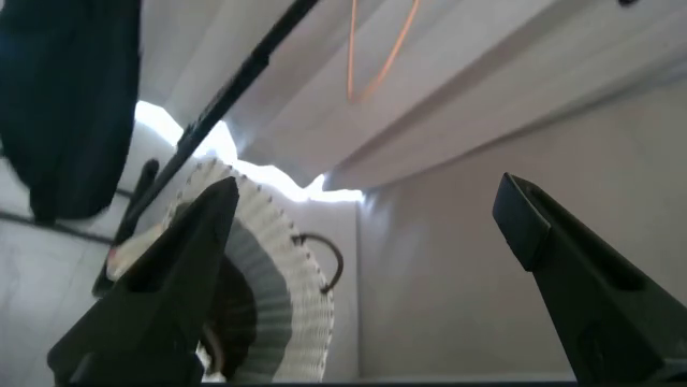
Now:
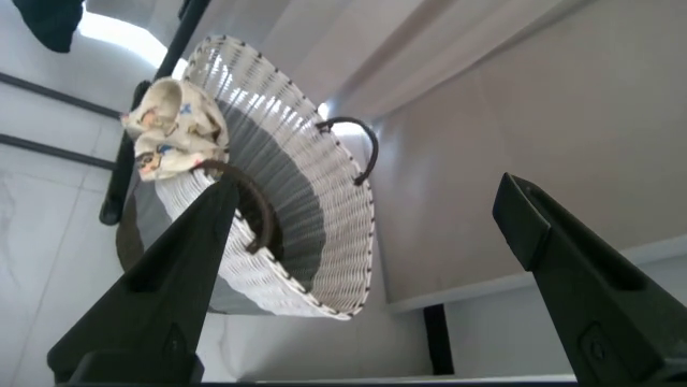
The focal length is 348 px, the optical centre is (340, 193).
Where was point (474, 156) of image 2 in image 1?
[456, 246]
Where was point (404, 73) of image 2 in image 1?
[396, 159]
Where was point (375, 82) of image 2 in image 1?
[369, 163]
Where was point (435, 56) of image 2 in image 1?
[426, 148]
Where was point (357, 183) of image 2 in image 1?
[323, 292]
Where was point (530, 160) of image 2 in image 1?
[505, 261]
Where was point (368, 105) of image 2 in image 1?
[363, 180]
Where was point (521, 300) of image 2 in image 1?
out of view
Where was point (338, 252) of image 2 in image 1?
[299, 353]
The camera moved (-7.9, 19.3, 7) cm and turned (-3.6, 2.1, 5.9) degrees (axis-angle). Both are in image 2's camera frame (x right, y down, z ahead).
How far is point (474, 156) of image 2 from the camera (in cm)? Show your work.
Match in image 1: (456, 246)
Lens distortion: small
With the camera's turn undone = (456, 246) rotated by (3.6, -2.1, -5.9) degrees = (445, 212)
Disparity in y = 212 − 156 = 56 px
Pixels from centre = 212 − 193 = 19 px
Depth = (focal length × move down − pixels from centre × move ahead) ÷ disparity = (348 × 19.3 − 19 × 7) ÷ 56 = (6716.4 − 133) ÷ 56 = 6583.4 ÷ 56 = 117.6 cm
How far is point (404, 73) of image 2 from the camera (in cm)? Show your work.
Match in image 1: (396, 159)
Lens distortion: small
With the camera's turn undone = (396, 159) rotated by (3.6, -2.1, -5.9) degrees = (379, 132)
Disparity in y = 132 − 73 = 59 px
Pixels from centre = 132 − 193 = -61 px
Depth = (focal length × move down − pixels from centre × move ahead) ÷ disparity = (348 × 19.3 − (-61) × 7) ÷ 59 = (6716.4 − (-427)) ÷ 59 = 7143.4 ÷ 59 = 121.1 cm
